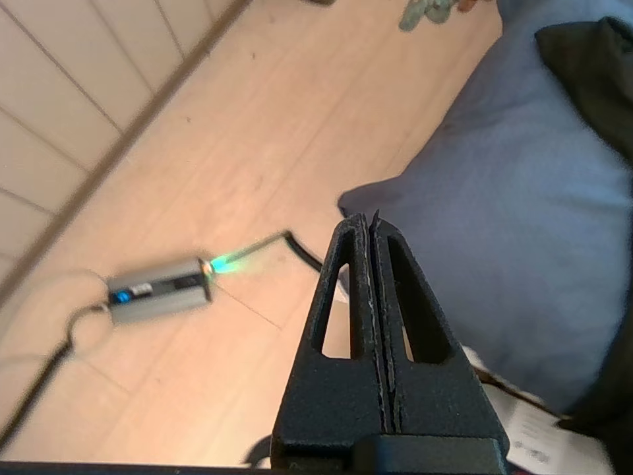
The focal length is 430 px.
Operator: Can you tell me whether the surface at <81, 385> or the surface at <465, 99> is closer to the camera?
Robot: surface at <465, 99>
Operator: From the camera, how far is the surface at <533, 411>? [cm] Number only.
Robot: 69.5
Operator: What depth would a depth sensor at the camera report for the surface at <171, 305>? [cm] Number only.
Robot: 101.6
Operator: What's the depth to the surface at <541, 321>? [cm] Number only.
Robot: 46.6
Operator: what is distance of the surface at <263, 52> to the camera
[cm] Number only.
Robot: 116.7
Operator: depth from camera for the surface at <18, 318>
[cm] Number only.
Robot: 110.5
